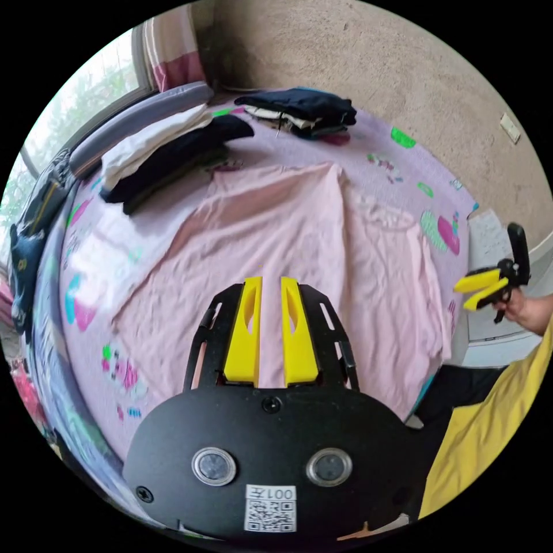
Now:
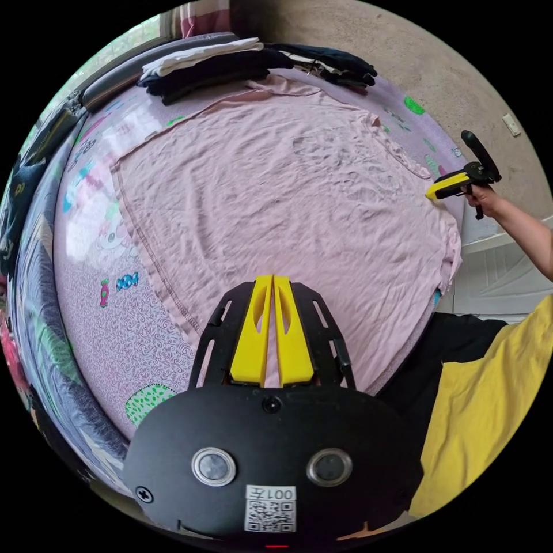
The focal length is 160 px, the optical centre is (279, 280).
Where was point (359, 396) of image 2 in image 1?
on the gripper
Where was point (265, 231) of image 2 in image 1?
hidden
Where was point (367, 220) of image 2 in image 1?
hidden
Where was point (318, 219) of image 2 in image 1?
hidden
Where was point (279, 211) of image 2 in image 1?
hidden
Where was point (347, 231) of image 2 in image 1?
hidden
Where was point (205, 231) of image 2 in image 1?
hidden
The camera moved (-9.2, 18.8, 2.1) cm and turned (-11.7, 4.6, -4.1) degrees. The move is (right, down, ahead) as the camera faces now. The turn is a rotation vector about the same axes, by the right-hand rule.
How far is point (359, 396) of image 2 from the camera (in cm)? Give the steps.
Same point in image 1: it moves with the camera, so can't triangulate
Depth ~ 4.7 cm
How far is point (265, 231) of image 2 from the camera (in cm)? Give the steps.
Same point in image 1: hidden, so can't triangulate
Depth ~ 16.4 cm
